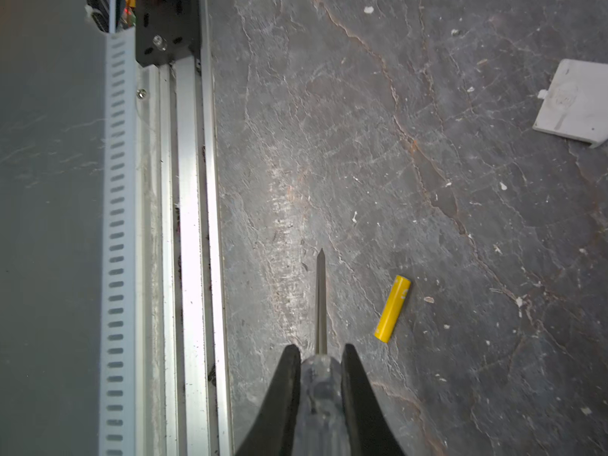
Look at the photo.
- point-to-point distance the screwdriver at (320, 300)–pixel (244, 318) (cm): 7
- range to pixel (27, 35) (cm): 34
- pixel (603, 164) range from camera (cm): 15
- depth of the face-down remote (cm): Face-down remote not visible.
